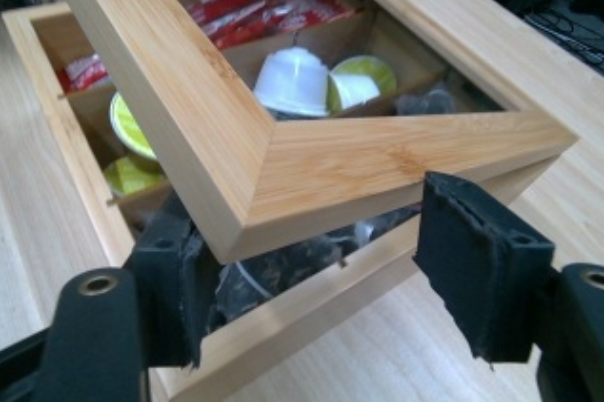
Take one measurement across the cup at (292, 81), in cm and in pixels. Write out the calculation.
Physical size ≈ 4.2 cm
Opposite edges: (256, 81), (326, 81)
Size in pixels = 326 - 256 = 70 px
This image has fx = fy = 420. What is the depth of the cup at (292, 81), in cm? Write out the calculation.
Distance from the camera = focal length · physical size / size in pixels = 420 · 4.2 / 70 = 25.2 cm
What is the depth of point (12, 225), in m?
0.235
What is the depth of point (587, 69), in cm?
41.8
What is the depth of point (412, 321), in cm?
23.5
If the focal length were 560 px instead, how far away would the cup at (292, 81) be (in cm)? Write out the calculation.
Distance from the camera = focal length · physical size / size in pixels = 560 · 4.2 / 70 = 33.6 cm
